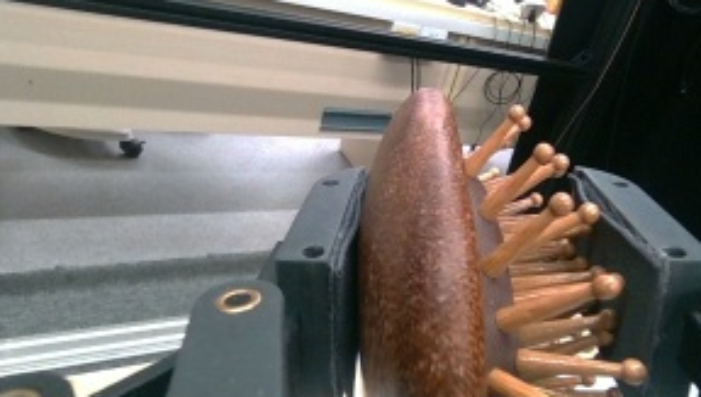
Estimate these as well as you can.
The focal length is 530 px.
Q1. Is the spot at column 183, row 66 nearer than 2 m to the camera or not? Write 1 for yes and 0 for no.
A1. 1

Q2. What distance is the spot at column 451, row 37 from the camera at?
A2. I'd say 1.41 m.

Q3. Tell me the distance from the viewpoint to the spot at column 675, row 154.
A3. It's roughly 1.27 m from the lens.

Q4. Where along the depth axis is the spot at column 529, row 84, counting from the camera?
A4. Approximately 1.60 m.

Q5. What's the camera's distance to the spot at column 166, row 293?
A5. 1.31 m or so.

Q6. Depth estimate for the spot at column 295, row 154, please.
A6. Its depth is about 2.03 m.

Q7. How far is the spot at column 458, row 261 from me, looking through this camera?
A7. 0.07 m, roughly.

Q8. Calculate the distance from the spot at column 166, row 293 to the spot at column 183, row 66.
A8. Around 0.53 m.

